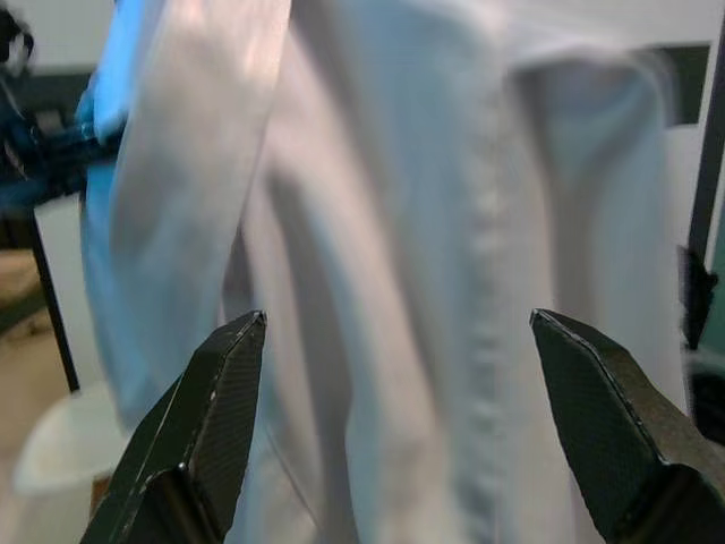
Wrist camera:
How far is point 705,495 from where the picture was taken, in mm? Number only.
63
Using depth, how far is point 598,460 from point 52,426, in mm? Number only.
1076
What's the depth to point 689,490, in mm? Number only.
65
